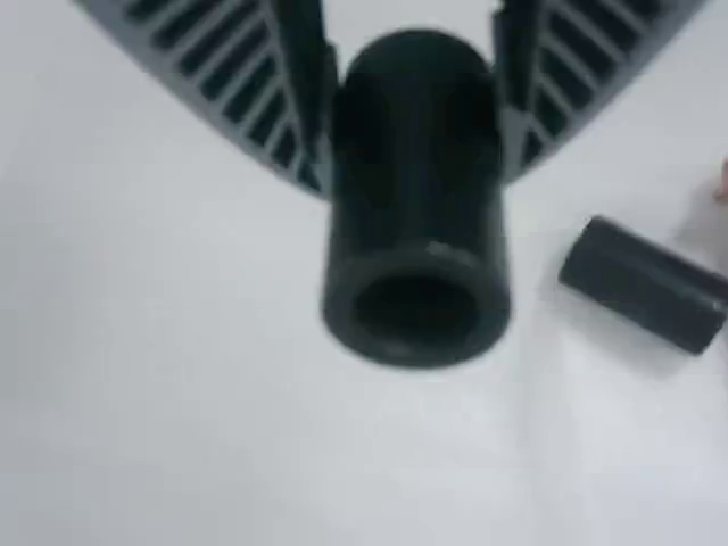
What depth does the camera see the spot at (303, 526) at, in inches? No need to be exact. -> 10 inches.
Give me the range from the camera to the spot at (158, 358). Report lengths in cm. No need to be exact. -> 25 centimeters.
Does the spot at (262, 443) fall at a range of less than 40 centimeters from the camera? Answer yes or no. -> Yes.
